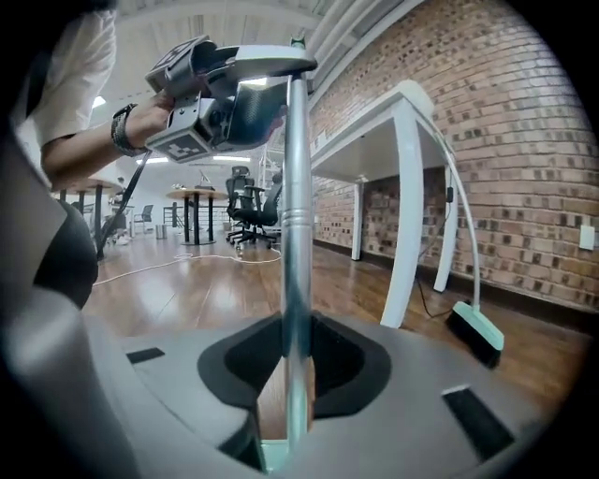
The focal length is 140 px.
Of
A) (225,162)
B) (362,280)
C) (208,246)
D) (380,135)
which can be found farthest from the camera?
(225,162)

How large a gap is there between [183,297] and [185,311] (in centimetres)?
11.9

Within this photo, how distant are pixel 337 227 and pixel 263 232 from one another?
0.93 m

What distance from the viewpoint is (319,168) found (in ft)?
2.69

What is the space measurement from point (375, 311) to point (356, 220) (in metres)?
0.80

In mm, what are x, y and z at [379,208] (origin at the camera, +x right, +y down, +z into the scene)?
(599, -230, 979)

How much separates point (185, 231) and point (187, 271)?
56.49 inches

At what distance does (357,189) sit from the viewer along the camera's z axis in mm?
1087

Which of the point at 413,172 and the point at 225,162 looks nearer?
the point at 413,172

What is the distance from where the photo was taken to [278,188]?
1.70 m

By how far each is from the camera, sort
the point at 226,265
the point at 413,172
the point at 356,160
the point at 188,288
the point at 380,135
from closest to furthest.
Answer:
1. the point at 413,172
2. the point at 380,135
3. the point at 188,288
4. the point at 356,160
5. the point at 226,265

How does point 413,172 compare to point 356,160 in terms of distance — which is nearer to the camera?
point 413,172

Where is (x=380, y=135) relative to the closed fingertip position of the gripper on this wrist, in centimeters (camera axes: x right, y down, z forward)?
(29.5, -42.7, 29.6)

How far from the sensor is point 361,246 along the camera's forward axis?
1.16m

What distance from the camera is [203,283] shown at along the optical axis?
0.63m

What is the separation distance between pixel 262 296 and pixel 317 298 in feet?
0.80

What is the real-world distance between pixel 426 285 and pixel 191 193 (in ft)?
7.95

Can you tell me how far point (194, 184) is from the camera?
4.26 metres

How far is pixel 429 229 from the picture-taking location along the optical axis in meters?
0.65

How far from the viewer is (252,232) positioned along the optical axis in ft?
5.71

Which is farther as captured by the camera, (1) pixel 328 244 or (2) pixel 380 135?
(1) pixel 328 244

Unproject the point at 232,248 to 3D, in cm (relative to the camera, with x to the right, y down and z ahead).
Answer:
(-79.2, 11.8, 154.2)

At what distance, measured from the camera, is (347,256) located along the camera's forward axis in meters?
1.29

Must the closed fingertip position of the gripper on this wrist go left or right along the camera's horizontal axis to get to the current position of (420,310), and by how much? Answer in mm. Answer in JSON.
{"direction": "right", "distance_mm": 490}

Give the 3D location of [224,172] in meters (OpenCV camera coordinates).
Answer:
(-2.801, -2.406, 4.514)

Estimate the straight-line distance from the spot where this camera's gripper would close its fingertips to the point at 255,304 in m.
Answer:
0.49

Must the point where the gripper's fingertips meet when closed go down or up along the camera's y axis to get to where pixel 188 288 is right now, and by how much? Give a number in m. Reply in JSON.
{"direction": "down", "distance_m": 0.191}
